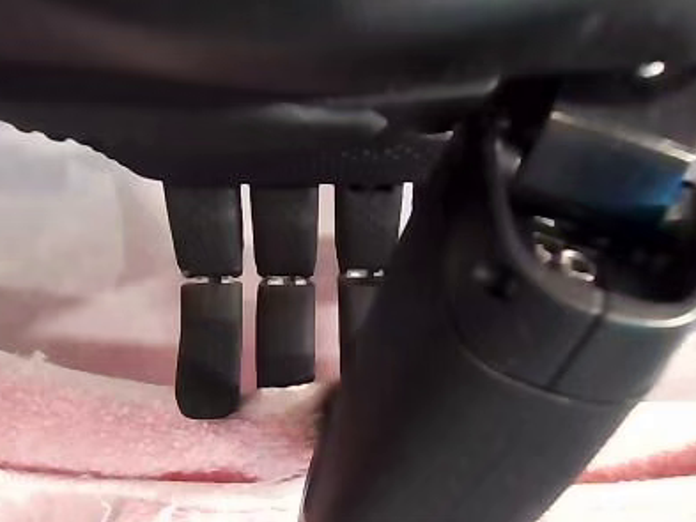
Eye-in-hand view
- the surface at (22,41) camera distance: 0.049 meters
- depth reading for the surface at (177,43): 0.047 meters
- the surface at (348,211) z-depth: 0.135 meters
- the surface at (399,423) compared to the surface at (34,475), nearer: the surface at (399,423)
